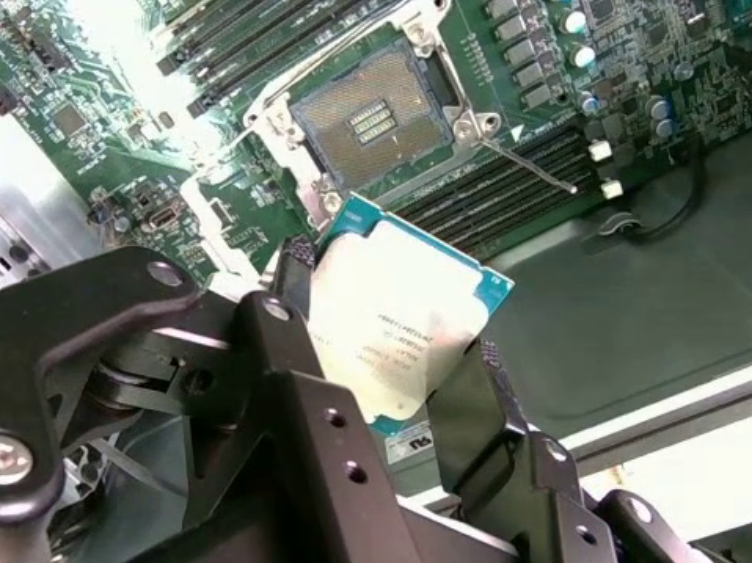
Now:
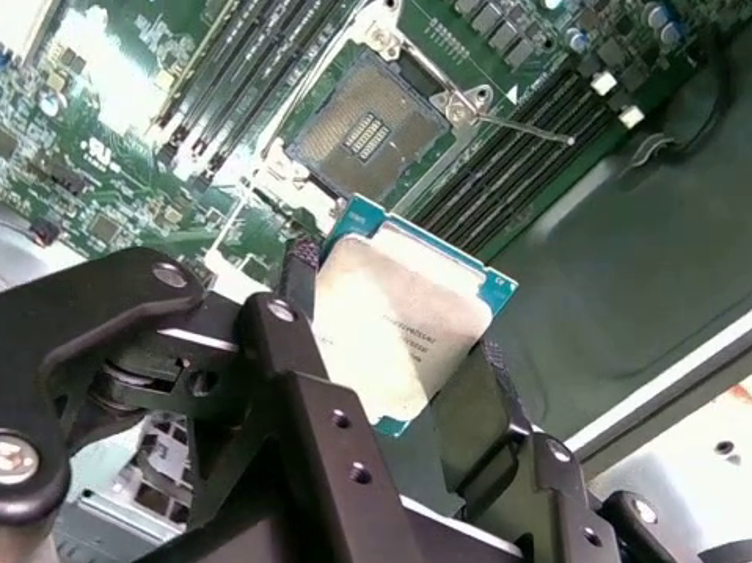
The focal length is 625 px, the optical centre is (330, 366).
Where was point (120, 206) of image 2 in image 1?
[95, 101]
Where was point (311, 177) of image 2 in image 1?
[305, 143]
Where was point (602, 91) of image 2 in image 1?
[596, 157]
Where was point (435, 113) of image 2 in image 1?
[443, 123]
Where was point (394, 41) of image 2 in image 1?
[431, 40]
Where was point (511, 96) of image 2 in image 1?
[514, 133]
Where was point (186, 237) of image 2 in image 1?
[156, 159]
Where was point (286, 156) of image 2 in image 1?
[289, 112]
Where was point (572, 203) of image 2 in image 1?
[534, 250]
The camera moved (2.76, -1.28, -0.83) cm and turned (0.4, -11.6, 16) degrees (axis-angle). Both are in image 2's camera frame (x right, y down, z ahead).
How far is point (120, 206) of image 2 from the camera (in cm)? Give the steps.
Match in image 1: (95, 101)
Lens distortion: small
With the camera's turn undone = (95, 101) rotated by (-0.4, 11.6, -16) degrees = (172, 176)
Shift in x = 172 - 120 = 52 px
Pixels from centre = 172 - 330 = -158 px
Depth = (focal length × move right - pixels from centre × move ahead) / shift = (625 × 2.76 - (-158) × (-0.83)) / 52 = (1725 - 131.14) / 52 = 1593.86 / 52 = 30.7 cm
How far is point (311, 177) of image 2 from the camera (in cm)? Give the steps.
Match in image 1: (305, 143)
Lens distortion: small
With the camera's turn undone = (305, 143) rotated by (-0.4, 11.6, -16) degrees = (370, 145)
Shift in x = 370 - 311 = 59 px
Pixels from centre = 370 - 330 = 40 px
Depth = (focal length × move right - pixels from centre × move ahead) / shift = (625 × 2.76 - 40 × (-0.83)) / 59 = (1725 - (-33.2)) / 59 = 1758.2 / 59 = 29.8 cm
